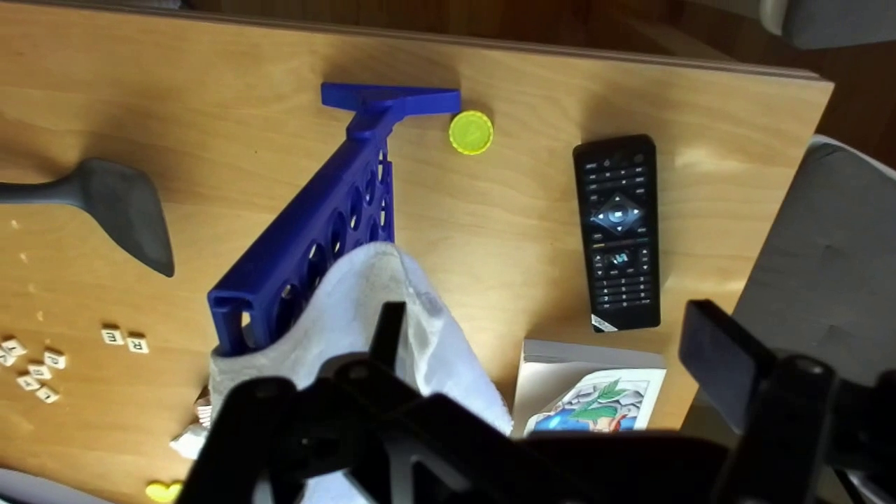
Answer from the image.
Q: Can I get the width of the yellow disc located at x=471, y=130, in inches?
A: 1.3 inches
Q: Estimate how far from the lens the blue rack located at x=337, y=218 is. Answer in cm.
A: 24.5 centimetres
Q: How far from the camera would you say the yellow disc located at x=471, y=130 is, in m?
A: 0.376 metres
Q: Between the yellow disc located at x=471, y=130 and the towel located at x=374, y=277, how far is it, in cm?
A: 20.8 centimetres
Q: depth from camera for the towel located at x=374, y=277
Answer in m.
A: 0.199 metres
